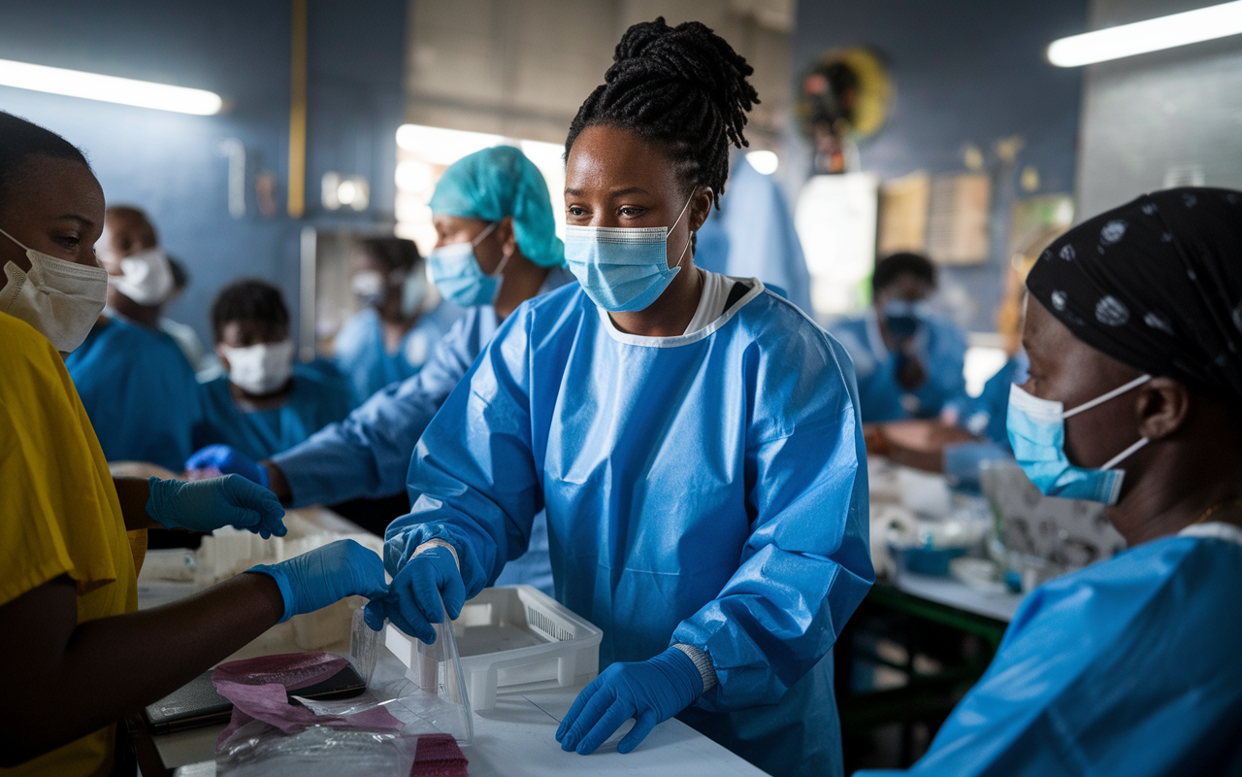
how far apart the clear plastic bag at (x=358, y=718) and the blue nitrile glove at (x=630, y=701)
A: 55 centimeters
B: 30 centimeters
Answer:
B
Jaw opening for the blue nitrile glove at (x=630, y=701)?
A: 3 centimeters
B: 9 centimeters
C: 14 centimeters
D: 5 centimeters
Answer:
B
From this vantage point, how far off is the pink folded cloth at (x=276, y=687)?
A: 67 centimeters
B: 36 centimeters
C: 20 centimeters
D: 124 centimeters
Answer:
D
